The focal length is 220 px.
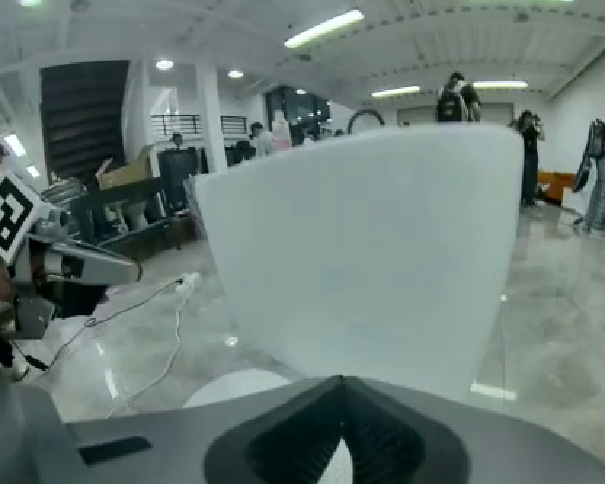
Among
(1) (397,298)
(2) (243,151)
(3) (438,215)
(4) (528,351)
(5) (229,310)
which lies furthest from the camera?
(2) (243,151)

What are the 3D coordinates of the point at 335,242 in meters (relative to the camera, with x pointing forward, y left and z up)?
(0.357, -0.053, 0.000)

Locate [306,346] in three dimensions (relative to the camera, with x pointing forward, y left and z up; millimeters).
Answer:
(523, -2, -266)

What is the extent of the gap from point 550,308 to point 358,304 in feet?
3.141

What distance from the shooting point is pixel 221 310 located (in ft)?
3.567

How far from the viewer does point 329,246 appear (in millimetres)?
369

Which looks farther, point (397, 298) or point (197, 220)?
point (197, 220)

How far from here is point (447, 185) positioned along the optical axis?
218 millimetres

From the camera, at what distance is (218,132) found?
337.3 cm

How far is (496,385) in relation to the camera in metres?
0.367

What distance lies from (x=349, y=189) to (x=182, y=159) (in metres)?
3.689

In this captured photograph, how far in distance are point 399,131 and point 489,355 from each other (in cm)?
70.8

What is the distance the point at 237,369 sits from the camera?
2.243ft

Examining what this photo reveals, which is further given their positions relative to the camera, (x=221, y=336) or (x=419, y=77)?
(x=419, y=77)

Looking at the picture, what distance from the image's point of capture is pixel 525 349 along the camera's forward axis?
0.425 metres

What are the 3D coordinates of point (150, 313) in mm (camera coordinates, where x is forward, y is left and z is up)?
(1169, 911, -388)

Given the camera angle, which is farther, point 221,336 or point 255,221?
point 221,336

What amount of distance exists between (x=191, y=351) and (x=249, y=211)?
0.680 m

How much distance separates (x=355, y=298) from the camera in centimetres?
36.4

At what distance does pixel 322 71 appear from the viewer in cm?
428.6

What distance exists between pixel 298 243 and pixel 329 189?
0.127m

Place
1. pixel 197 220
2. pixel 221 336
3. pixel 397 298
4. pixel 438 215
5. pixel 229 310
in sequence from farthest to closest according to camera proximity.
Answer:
pixel 197 220 > pixel 229 310 > pixel 221 336 > pixel 397 298 > pixel 438 215

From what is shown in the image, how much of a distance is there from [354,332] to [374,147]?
0.326 metres
